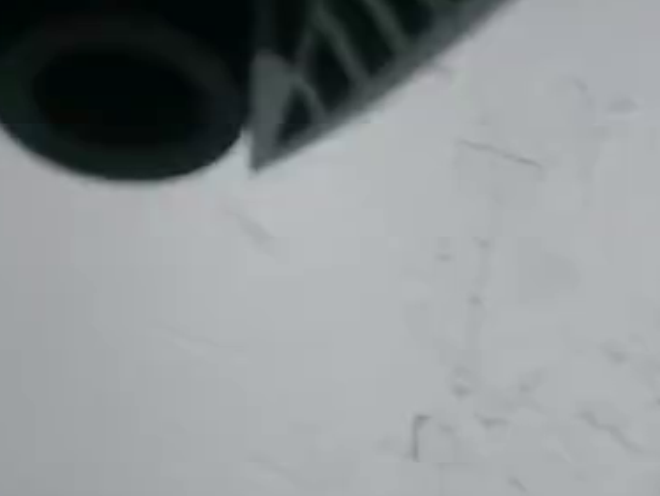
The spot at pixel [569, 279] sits 21 cm from the camera.
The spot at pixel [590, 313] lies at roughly 21 cm from the camera.
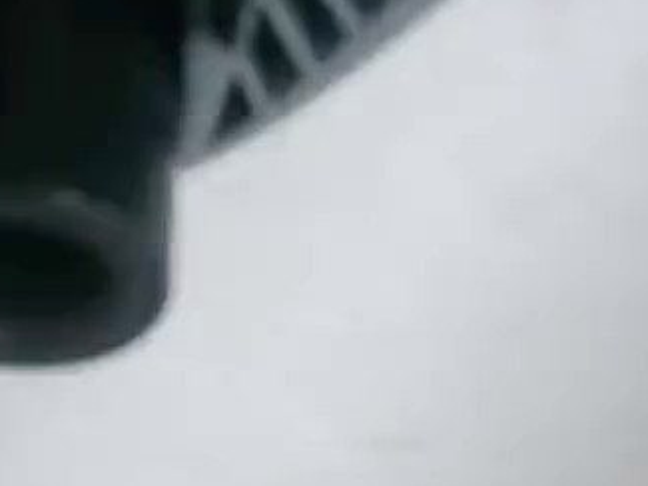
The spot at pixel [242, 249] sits 25 cm from the camera.
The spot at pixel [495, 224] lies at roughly 25 cm from the camera.
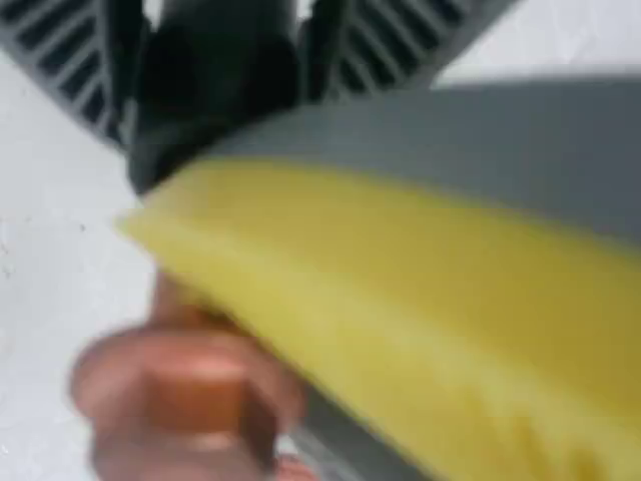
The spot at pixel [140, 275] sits 22 cm from the camera.
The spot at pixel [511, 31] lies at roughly 33 cm from the camera.
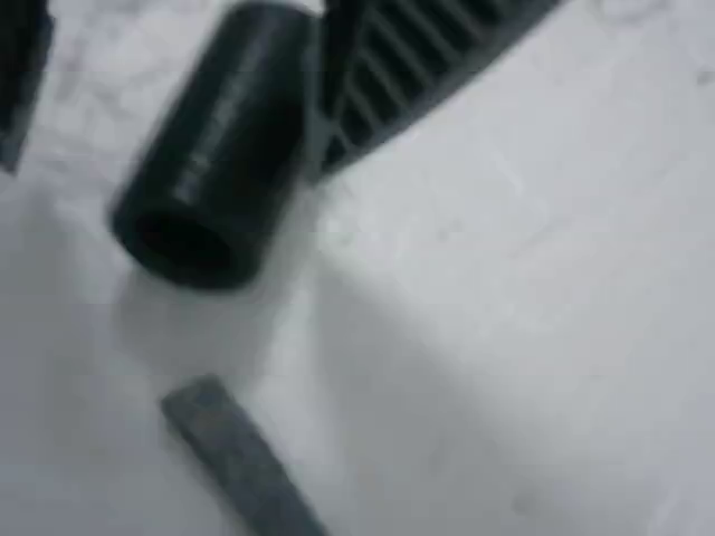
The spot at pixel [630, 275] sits 14 cm from the camera.
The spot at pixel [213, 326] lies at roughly 15 cm from the camera.
